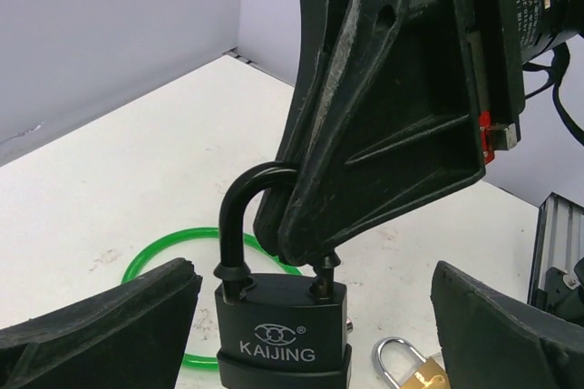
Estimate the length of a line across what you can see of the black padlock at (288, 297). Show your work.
Physical size: about 4.9 cm
Edges: (216, 301), (346, 295)
Apparent size = sqrt((346 - 216)^2 + (301 - 295)^2) = 130 px
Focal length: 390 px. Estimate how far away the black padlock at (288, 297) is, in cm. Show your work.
Depth = focal length * physical size / apparent size = 390 * 4.9 / 130 = 14.7 cm
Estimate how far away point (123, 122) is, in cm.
61.3
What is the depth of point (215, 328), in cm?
43.1
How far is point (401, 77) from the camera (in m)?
0.131
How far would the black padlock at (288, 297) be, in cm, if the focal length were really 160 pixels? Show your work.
Depth = focal length * physical size / apparent size = 160 * 4.9 / 130 = 6.0 cm
